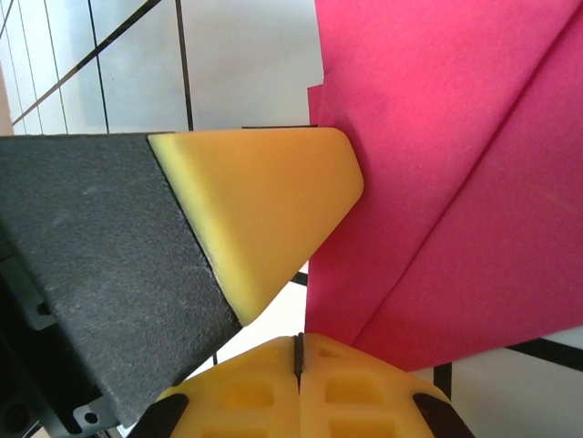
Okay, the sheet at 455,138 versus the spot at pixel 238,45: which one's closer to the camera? The sheet at 455,138
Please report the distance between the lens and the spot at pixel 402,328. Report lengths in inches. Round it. 3 inches
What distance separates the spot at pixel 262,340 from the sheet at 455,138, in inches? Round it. 4 inches
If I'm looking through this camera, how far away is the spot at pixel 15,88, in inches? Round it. 17 inches
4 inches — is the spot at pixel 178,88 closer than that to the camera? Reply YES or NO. NO
